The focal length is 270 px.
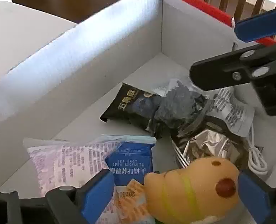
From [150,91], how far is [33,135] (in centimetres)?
14.3

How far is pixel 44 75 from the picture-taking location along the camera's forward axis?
0.23 meters

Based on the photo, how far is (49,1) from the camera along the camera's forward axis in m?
1.77

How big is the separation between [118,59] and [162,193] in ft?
0.55

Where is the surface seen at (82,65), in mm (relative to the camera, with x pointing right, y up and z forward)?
(-56, 45, 260)

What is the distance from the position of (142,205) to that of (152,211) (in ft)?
0.04

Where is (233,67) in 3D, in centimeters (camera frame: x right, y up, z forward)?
(5.0, 2.4, 13.4)

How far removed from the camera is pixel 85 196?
0.355 ft

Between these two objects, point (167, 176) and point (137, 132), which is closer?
point (167, 176)

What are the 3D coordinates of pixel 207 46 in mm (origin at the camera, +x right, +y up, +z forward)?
(74, 71, 279)

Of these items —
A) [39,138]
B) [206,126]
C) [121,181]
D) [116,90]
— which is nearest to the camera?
[121,181]

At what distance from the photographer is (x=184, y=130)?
22.8 cm

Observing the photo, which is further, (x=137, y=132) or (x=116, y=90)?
(x=116, y=90)

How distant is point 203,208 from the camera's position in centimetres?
16.3

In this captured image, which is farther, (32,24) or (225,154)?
(32,24)

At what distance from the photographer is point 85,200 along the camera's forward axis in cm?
10.6

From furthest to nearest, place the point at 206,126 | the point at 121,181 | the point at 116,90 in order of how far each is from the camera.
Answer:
the point at 116,90 → the point at 206,126 → the point at 121,181

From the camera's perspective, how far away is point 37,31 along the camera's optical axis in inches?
15.73

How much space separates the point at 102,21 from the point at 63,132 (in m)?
0.12

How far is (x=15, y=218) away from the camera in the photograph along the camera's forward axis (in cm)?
7.4

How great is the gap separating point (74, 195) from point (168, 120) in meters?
0.14

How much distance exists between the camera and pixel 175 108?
9.21 inches

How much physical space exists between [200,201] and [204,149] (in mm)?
75
